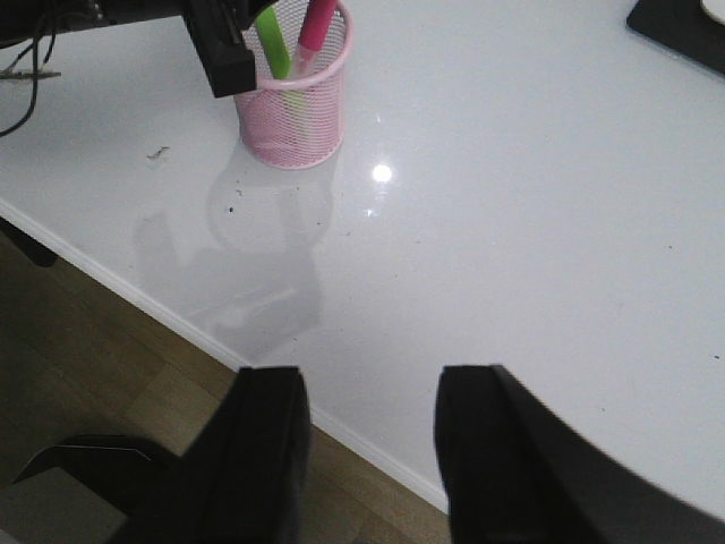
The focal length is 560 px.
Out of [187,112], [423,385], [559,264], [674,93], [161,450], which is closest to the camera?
[423,385]

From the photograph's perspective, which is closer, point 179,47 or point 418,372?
point 418,372

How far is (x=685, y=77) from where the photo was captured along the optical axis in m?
0.49

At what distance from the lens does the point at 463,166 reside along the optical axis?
440 millimetres

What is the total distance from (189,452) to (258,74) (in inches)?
13.42

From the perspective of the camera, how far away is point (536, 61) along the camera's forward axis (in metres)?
0.49

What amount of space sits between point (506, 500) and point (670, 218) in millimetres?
417

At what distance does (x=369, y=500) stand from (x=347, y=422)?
80.0cm

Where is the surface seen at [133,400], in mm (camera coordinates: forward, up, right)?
(1150, -290, -463)

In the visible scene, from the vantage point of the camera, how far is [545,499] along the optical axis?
79 mm

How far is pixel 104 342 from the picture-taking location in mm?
1194

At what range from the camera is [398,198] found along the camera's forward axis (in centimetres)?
42.5

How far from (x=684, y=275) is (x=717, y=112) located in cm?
16.3

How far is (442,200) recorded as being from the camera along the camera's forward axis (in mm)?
427

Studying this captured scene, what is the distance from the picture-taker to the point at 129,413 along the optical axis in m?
1.14

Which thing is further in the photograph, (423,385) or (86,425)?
(86,425)

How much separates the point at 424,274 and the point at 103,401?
978 mm

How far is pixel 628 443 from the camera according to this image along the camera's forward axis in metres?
0.36

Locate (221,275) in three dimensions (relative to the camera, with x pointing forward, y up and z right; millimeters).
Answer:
(393, -12, -97)

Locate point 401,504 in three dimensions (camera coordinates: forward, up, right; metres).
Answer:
(1.074, -0.470, 0.081)

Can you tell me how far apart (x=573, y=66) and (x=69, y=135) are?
1.372 ft

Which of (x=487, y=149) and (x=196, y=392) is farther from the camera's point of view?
(x=196, y=392)

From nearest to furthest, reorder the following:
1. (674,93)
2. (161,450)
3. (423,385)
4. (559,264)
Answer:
(423,385)
(559,264)
(674,93)
(161,450)
